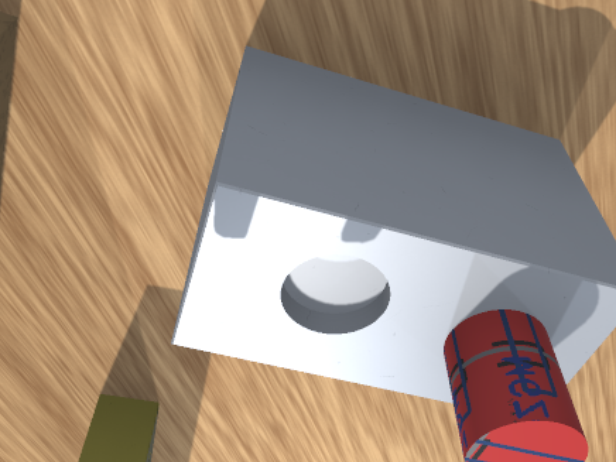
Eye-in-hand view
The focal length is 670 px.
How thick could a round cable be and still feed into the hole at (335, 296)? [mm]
24
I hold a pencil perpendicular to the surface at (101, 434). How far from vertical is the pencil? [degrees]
90
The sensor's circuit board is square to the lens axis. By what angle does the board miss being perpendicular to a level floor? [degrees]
51
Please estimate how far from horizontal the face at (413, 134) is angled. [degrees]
90
